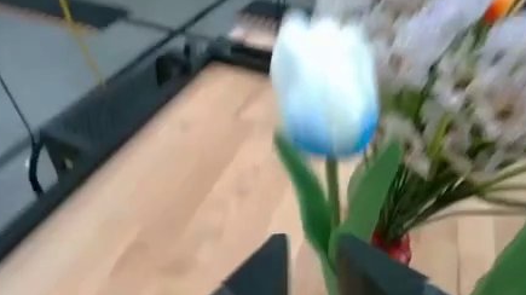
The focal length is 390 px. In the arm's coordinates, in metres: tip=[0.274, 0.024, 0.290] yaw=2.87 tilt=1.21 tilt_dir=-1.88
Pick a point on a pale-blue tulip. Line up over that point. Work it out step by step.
Pale-blue tulip: pixel (322, 67)
Going straight down, the gripper lands: below the image
Offset right in the image ≈ 0.001 m
Offset up in the image ≈ 0.051 m
Image right, in the arm's axes = (cos(yaw), sin(yaw)) = (cos(2.87), sin(2.87)) = (-0.963, 0.268)
Image up, in the arm's axes = (-sin(yaw), cos(yaw)) = (-0.268, -0.963)
Move = offset right × image right + offset up × image up = 0.001 × (-0.963, 0.268) + 0.051 × (-0.268, -0.963) = (-0.015, -0.049) m
New position = tip + move = (0.274, 0.024) + (-0.015, -0.049) = (0.259, -0.025) m
Distance to move = √((-0.015)² + (-0.049)²) = 0.051 m
Lined up before moving (within 0.02 m)? 0.051 ≥ 0.02, so no
